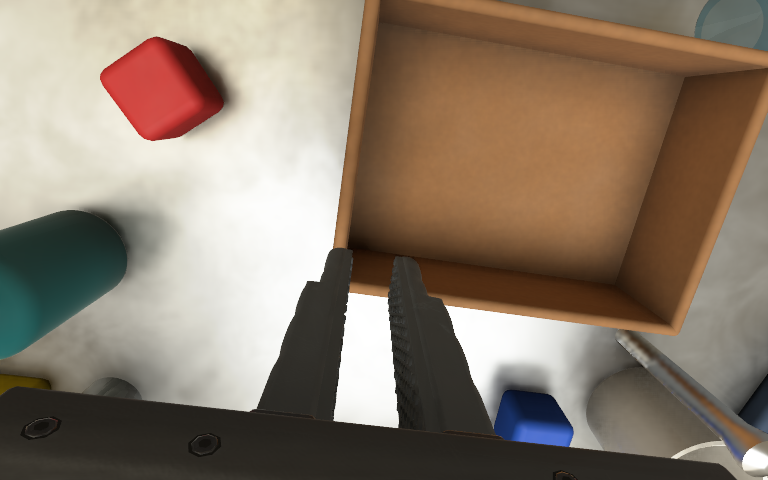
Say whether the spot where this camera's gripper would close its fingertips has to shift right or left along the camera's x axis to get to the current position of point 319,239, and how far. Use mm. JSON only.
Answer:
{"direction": "left", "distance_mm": 46}

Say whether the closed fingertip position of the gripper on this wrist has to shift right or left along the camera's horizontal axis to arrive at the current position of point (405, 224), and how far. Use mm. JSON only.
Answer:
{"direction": "right", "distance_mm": 23}

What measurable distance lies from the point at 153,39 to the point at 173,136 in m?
0.063

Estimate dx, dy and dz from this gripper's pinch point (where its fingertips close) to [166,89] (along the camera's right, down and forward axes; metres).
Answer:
(-0.127, -0.110, 0.053)

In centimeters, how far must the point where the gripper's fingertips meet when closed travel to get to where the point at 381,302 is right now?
15.7

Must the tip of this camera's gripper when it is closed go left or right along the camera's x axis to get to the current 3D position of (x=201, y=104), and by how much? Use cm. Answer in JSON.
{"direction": "left", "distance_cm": 10.9}

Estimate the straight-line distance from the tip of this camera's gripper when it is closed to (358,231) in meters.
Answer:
0.129

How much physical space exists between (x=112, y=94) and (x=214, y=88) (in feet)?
0.204

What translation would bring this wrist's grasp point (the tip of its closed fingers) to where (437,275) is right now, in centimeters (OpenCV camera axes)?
(4.5, 0.8, 9.9)

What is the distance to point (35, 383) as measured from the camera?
360 millimetres

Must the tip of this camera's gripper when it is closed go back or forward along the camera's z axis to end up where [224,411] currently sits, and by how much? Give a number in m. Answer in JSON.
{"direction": "back", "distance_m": 0.135}

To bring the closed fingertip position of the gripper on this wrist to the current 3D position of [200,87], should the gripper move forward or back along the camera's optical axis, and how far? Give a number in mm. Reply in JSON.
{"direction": "forward", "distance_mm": 63}

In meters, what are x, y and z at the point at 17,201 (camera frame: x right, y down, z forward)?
(-0.283, -0.030, 0.327)

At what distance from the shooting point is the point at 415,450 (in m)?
0.071

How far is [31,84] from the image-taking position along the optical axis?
30.3cm

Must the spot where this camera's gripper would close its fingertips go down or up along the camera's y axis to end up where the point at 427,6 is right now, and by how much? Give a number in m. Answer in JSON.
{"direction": "up", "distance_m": 0.145}

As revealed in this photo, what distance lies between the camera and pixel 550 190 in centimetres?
32.8

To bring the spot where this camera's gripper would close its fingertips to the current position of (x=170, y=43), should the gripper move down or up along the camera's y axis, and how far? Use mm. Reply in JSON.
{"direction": "up", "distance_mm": 139}

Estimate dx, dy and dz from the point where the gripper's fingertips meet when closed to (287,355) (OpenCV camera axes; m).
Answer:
(-0.019, 0.013, -0.097)

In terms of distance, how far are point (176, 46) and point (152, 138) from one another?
2.38 inches
